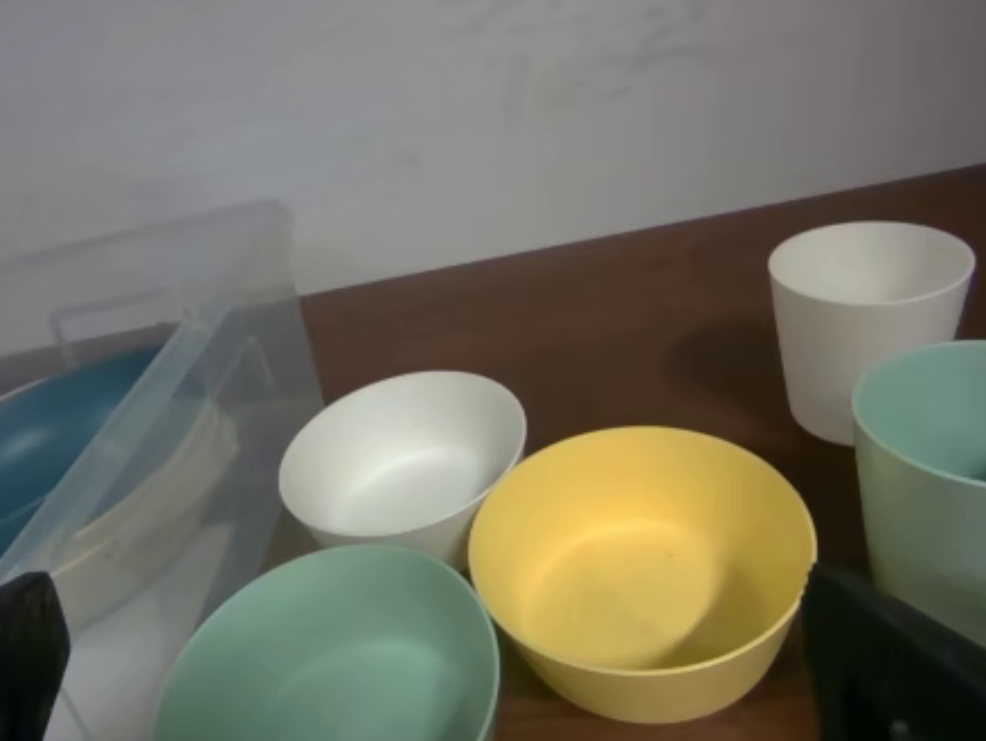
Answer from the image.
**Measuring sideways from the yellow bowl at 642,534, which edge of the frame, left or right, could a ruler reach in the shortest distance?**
right

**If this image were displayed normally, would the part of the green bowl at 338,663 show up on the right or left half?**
left

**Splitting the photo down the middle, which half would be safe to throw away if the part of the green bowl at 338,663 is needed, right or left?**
right

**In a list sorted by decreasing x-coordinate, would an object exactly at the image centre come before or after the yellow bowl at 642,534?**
after

